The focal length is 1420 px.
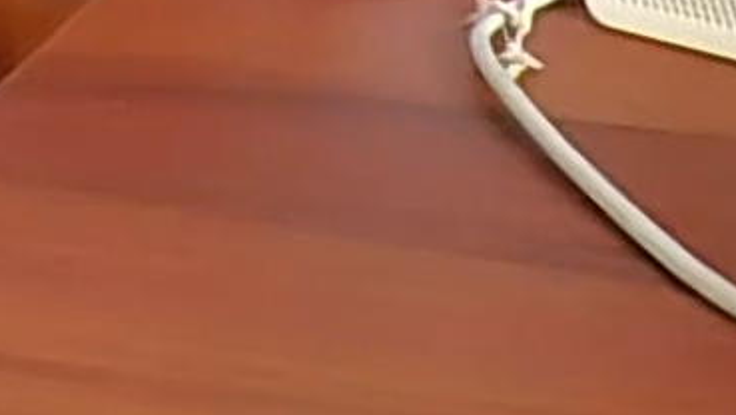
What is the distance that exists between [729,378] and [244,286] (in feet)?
0.465

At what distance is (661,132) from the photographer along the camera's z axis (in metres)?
0.486

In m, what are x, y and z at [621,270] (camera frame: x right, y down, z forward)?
(0.074, 0.019, 0.413)

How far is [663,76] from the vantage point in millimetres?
511

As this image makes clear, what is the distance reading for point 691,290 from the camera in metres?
0.401

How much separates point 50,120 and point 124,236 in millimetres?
74

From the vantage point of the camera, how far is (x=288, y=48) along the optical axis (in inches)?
21.30

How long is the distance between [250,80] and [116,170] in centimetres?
7.0

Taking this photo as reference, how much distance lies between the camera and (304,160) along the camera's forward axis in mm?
486

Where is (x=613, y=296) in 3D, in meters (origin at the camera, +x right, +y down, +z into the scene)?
(0.070, 0.025, 0.402)

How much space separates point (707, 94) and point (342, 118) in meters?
0.132

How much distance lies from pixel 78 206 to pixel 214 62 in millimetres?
97

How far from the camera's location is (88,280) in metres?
0.423

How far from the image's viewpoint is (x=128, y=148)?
48.7cm

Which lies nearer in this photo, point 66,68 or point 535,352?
point 535,352

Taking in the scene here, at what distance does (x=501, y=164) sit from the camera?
0.470 m

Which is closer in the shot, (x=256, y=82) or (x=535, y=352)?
(x=535, y=352)

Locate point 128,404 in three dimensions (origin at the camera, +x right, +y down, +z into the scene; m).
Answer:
(-0.060, 0.050, 0.378)

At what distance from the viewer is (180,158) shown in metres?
0.485

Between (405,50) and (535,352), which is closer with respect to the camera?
(535,352)

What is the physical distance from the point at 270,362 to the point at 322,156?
11.2 centimetres
